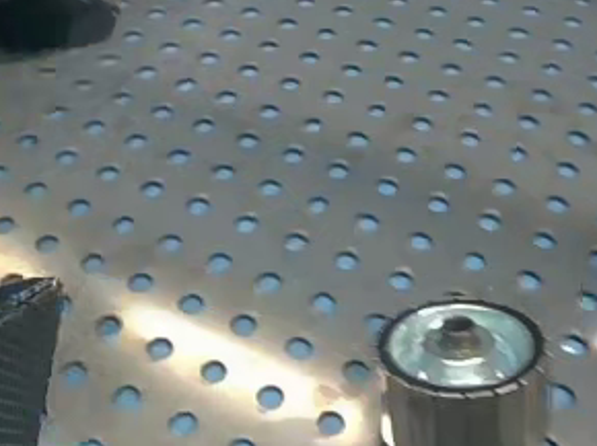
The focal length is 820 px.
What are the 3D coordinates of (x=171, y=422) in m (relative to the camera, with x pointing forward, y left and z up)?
(0.196, 0.031, -0.048)

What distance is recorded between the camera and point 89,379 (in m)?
0.202

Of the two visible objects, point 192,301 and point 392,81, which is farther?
point 392,81

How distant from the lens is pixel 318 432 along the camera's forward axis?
0.196m

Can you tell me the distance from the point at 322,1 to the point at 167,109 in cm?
8.2

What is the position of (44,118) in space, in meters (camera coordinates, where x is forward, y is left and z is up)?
(0.263, 0.084, 0.035)

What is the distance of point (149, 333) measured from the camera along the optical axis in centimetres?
21.2

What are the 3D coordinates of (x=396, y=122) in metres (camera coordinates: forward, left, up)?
(0.270, -0.032, 0.033)

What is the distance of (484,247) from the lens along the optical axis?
23.7 cm

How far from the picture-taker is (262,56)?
28.8 cm

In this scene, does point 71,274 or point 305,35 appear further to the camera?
point 305,35

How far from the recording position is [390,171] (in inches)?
10.01

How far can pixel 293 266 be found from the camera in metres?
0.229

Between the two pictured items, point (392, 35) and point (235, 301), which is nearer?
point (235, 301)

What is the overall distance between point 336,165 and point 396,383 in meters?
0.099

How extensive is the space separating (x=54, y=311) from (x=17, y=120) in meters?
0.181

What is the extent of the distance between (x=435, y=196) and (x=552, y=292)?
4.5 centimetres

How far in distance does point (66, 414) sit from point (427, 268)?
4.11 inches

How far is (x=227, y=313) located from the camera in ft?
0.715

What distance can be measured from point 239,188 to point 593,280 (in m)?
0.104

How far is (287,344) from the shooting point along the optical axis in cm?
21.3
